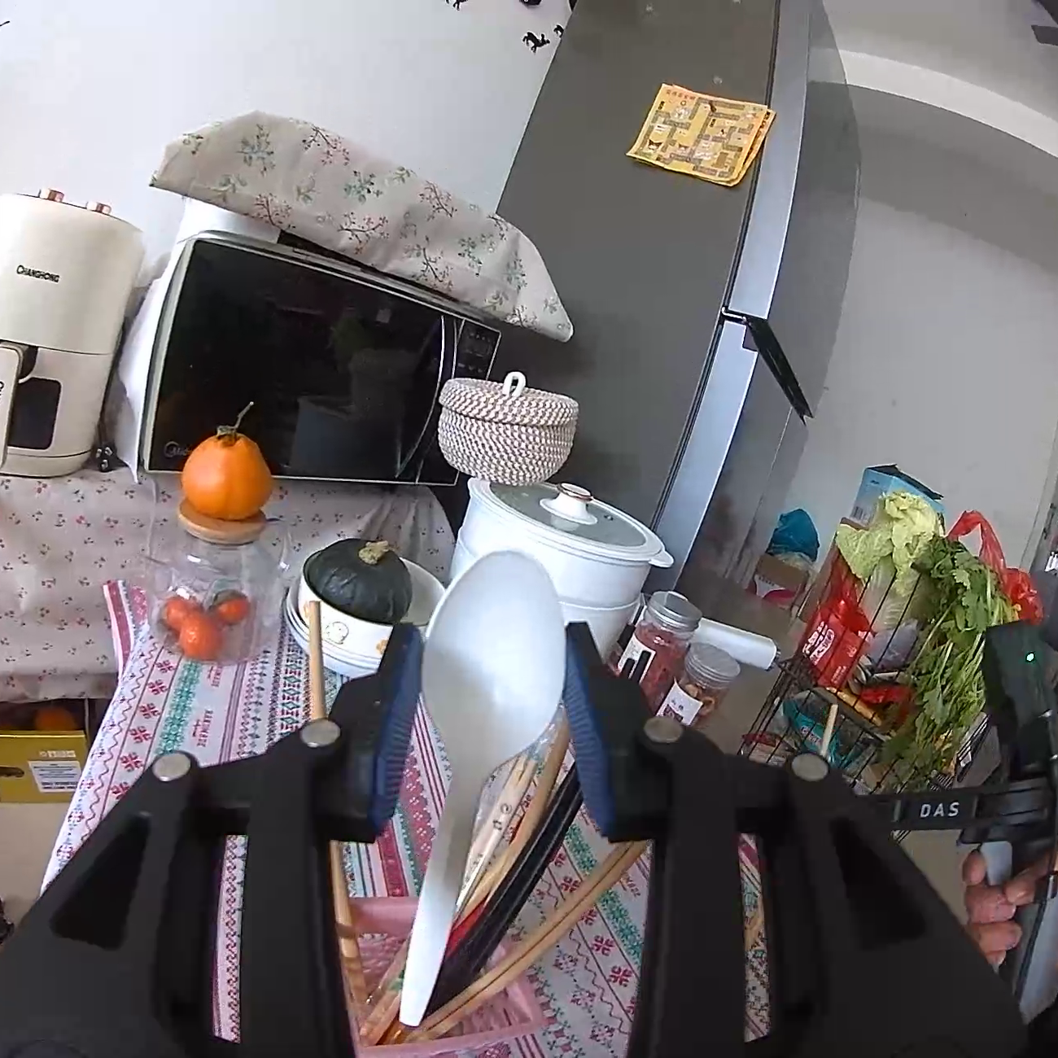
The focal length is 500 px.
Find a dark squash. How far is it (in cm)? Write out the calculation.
Pixel: (363, 578)
Edges: (304, 574), (411, 585)
Apparent span = sqrt((411 - 304)**2 + (585 - 574)**2) = 108 px
True span ~ 10.3 cm
Depth = focal length * true span / apparent span = 500 * 10.3 / 108 = 47.7 cm
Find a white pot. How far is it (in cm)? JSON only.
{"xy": [598, 556], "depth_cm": 46.9}
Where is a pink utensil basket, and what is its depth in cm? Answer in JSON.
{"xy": [381, 920], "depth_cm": 15.7}
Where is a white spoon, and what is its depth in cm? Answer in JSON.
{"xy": [494, 652], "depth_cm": 11.7}
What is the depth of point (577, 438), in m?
0.826
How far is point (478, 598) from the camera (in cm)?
12.4
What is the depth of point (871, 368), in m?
2.195
